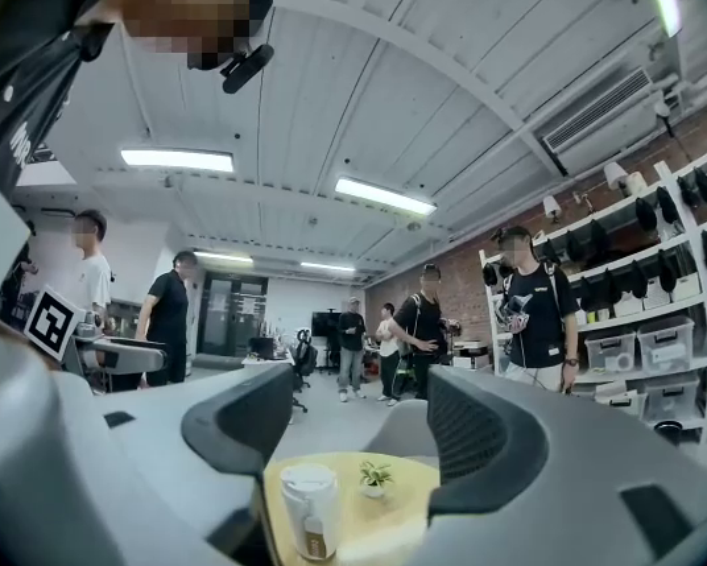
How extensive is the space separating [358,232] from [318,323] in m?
2.95

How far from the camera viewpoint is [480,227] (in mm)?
2714

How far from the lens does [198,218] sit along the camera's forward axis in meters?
2.92

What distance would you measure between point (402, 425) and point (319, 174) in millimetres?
2460

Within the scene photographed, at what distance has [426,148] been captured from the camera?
1.74 m

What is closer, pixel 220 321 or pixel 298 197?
pixel 298 197

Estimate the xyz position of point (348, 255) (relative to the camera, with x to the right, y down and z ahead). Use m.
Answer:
(-0.110, -0.646, 4.632)

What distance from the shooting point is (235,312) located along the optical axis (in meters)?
4.97

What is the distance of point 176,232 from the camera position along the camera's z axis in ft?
10.09

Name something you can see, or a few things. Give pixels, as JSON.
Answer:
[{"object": "bottle", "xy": [307, 511]}]

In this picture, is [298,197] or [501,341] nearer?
[501,341]

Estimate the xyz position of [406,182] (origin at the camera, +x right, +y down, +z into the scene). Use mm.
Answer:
(671, -1253, 2281)

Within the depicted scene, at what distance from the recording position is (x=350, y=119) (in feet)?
4.80

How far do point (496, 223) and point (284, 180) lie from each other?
2.97 meters

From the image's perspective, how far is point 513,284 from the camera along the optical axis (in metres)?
1.11

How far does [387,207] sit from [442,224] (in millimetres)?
1159

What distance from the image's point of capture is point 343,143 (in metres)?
1.73

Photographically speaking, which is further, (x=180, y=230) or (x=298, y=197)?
(x=180, y=230)
